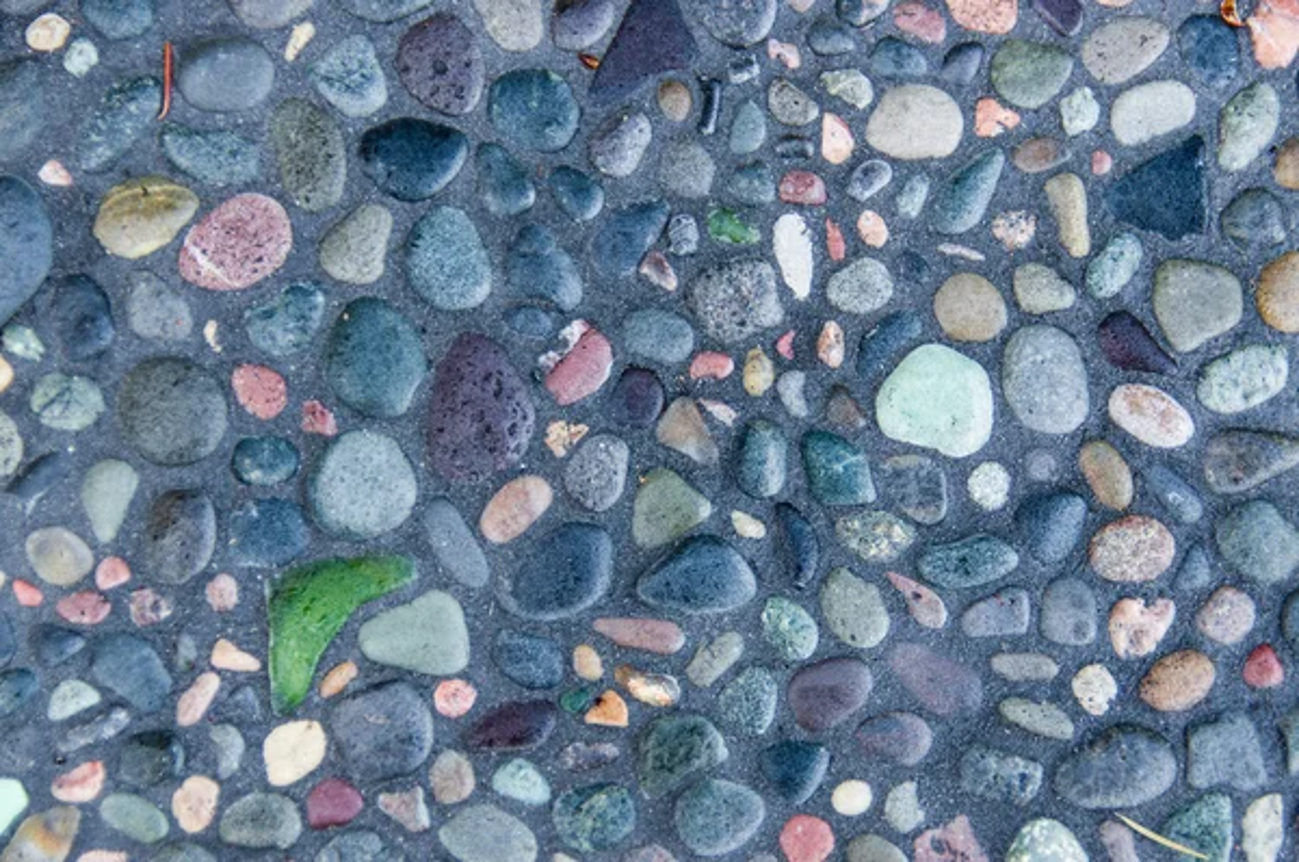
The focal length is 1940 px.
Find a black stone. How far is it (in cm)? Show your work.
Location: (1163, 193)
Edges: (1120, 219), (1202, 170)
Span in pixels = sqrt((1202 - 1120)**2 + (219 - 170)**2) = 96 px
Actual span ~ 1.4 cm
Distance from the camera = focal length * actual span / span in pixels = 1940 * 1.4 / 96 = 28.3 cm
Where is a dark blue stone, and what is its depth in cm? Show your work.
Location: (477, 412)
Edges: (475, 479), (481, 336)
Span in pixels = sqrt((481 - 475)**2 + (479 - 336)**2) = 143 px
Actual span ~ 2.1 cm
Distance from the camera = focal length * actual span / span in pixels = 1940 * 2.1 / 143 = 28.5 cm
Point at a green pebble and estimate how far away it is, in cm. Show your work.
Location: (321, 614)
Edges: (271, 700), (371, 557)
Span in pixels = sqrt((371 - 271)**2 + (700 - 557)**2) = 174 px
Actual span ~ 2.5 cm
Distance from the camera = focal length * actual span / span in pixels = 1940 * 2.5 / 174 = 27.9 cm
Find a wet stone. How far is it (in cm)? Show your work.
Location: (373, 358)
Edges: (360, 299), (388, 416)
Span in pixels = sqrt((388 - 360)**2 + (416 - 299)**2) = 120 px
Actual span ~ 1.7 cm
Distance from the camera = focal length * actual span / span in pixels = 1940 * 1.7 / 120 = 27.5 cm
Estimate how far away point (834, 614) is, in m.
0.29
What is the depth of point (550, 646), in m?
0.28
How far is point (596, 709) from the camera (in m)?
0.28
